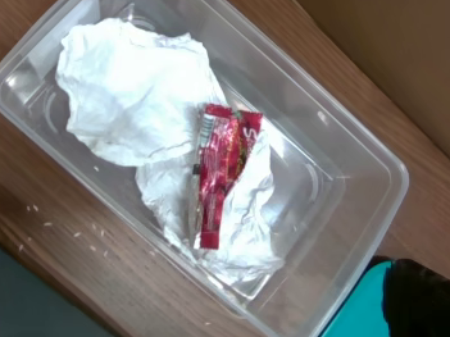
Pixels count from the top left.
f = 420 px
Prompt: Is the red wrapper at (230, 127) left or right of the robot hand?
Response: Right

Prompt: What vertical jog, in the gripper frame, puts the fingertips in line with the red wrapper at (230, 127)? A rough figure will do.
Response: Down 4 in

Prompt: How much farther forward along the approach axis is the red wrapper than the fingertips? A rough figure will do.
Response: ~11 in

